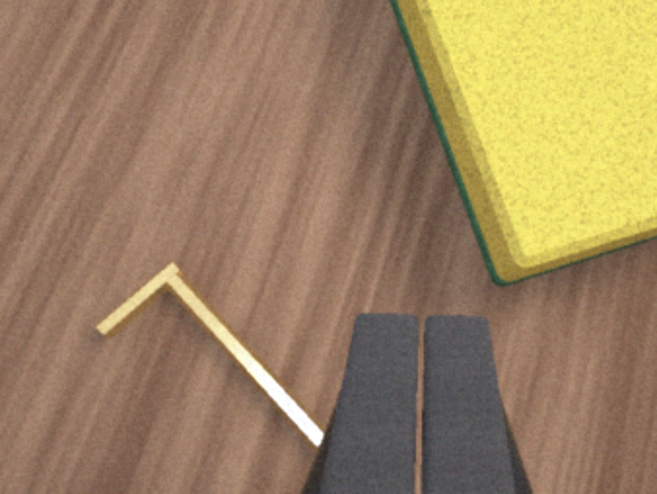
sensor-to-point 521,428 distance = 154 mm.
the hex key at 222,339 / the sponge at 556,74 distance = 94 mm.
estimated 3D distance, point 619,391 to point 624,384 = 2 mm.
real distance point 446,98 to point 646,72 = 46 mm.
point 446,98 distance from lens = 154 mm.
